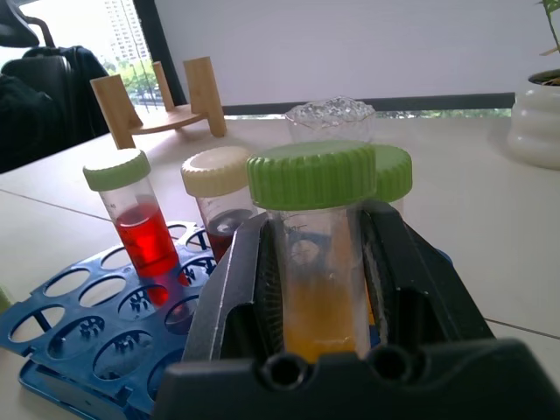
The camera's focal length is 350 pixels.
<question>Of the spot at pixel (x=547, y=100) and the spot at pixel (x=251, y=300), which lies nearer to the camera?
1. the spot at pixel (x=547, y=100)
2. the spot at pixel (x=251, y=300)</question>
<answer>2.</answer>
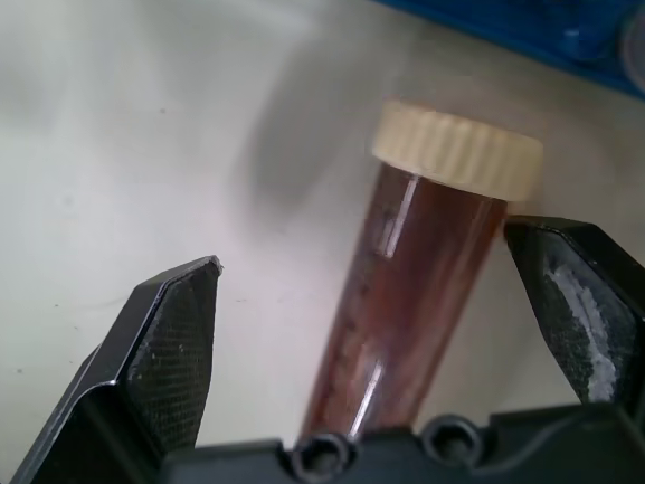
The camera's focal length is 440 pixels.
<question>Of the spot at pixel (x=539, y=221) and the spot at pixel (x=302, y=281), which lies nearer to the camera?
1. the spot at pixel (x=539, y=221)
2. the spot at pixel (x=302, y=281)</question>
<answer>1.</answer>
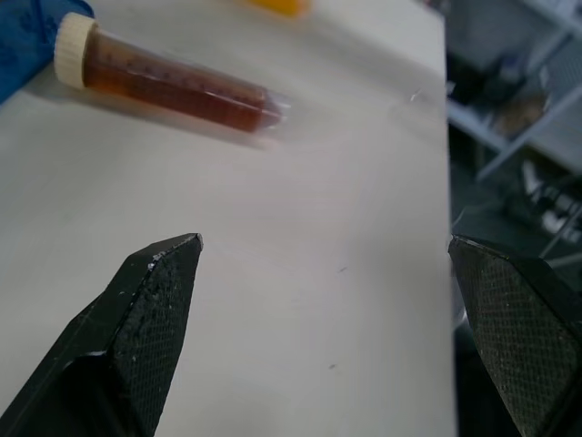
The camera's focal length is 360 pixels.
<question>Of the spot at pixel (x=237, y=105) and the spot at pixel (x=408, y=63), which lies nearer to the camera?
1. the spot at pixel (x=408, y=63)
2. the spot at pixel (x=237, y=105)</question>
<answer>2.</answer>
